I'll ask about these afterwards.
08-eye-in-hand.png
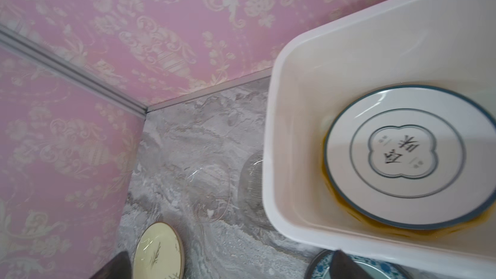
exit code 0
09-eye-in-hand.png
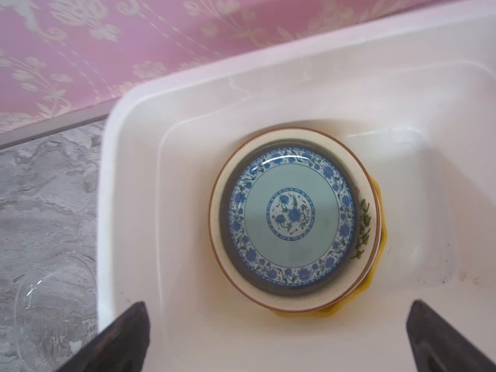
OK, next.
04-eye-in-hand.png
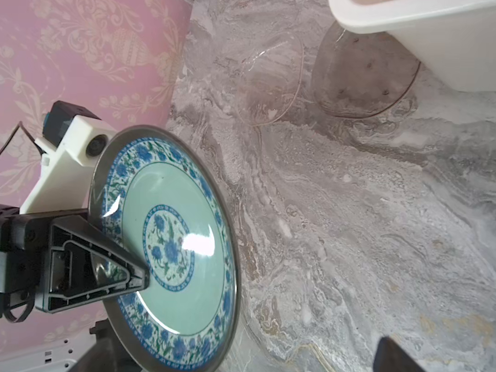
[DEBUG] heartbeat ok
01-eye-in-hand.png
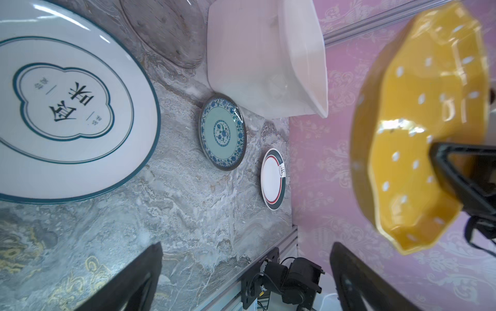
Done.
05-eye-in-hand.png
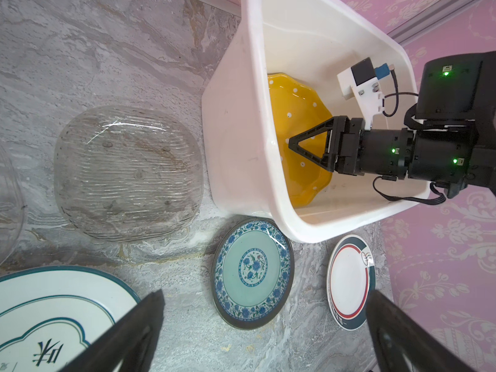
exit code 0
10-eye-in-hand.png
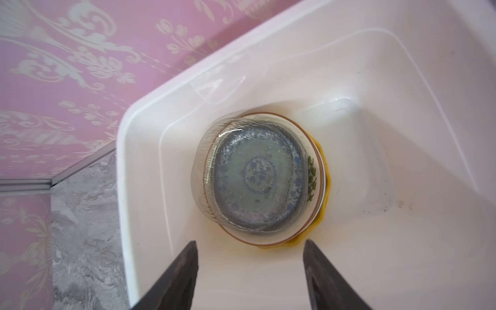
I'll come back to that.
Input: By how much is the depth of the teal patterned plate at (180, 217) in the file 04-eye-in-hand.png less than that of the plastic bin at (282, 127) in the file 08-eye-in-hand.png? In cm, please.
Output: 6.0 centimetres
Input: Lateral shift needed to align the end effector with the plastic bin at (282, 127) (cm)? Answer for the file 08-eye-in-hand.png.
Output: 6.9 centimetres right
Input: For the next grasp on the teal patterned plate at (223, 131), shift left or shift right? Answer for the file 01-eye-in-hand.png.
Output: left
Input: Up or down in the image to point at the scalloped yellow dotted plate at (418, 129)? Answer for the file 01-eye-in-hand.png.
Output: up
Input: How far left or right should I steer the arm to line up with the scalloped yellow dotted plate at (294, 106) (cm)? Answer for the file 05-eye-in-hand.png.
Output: 5.3 centimetres right
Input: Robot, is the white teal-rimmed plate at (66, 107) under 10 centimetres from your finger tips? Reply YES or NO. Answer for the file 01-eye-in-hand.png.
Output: NO
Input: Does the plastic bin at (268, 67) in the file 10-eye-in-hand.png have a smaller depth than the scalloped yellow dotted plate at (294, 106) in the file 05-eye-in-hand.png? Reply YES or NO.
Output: YES
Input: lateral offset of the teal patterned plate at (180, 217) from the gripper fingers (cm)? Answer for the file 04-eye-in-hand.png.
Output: 3.6 centimetres left
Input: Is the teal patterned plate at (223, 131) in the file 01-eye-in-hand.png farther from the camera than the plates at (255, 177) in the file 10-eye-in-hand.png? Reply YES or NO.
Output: YES
